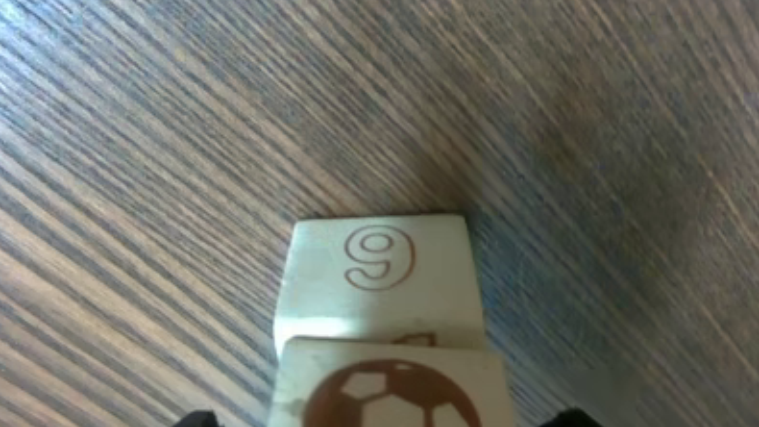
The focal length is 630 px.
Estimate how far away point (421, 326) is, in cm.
8.8
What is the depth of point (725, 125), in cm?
10.5
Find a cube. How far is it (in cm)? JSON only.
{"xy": [379, 272], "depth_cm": 9.7}
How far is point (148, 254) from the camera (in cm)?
11.7
